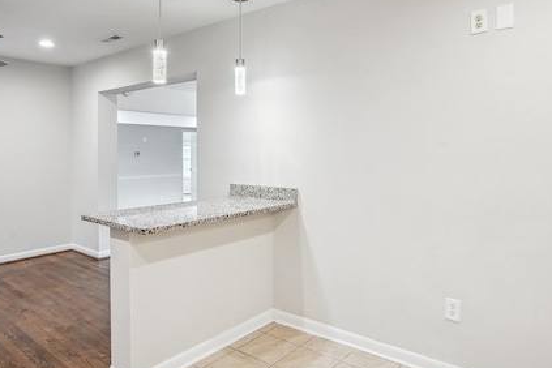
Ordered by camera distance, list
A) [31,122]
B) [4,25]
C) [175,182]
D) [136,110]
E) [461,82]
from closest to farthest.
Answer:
[461,82]
[4,25]
[31,122]
[136,110]
[175,182]

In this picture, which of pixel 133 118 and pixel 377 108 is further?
pixel 133 118

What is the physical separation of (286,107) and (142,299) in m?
1.67

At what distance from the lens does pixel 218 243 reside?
8.88 feet

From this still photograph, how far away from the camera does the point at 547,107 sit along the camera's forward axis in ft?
6.69

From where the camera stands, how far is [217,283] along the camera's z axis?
2.71 m

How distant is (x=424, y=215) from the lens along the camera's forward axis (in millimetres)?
2449

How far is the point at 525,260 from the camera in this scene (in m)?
2.17

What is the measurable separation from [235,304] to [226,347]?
284 mm

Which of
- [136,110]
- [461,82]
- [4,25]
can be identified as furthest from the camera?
[136,110]

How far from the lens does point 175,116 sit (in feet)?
23.1

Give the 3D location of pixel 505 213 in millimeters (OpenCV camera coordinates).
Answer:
(1216, 150, 2195)

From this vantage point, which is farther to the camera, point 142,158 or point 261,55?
point 142,158

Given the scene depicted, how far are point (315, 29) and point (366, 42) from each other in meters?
0.42

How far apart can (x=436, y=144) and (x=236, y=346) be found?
1859mm

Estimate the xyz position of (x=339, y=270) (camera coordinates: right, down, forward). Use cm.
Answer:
(44, 60, 283)

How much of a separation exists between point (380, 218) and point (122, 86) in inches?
130

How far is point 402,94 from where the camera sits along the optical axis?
2.48 meters

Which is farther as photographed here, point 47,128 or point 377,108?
point 47,128

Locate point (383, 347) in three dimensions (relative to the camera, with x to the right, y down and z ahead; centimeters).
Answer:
(68, 105, 266)

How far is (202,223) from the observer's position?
234cm

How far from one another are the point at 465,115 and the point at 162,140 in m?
6.04

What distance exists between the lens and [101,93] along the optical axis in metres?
4.72
